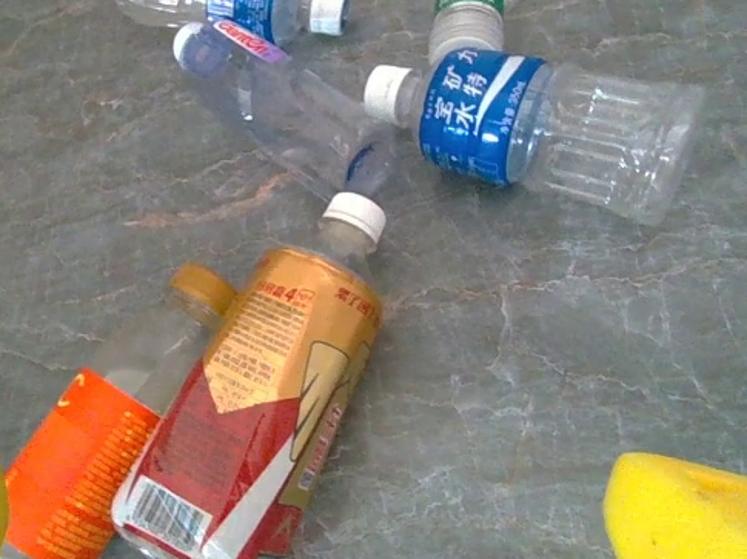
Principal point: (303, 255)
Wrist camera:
Prompt: Assuming camera axes x right, y forward, z up, what's the position vector of the blue label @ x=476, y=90 with respect to the gripper fingertips, in centimetres?
Response: (8.1, 19.0, 11.3)

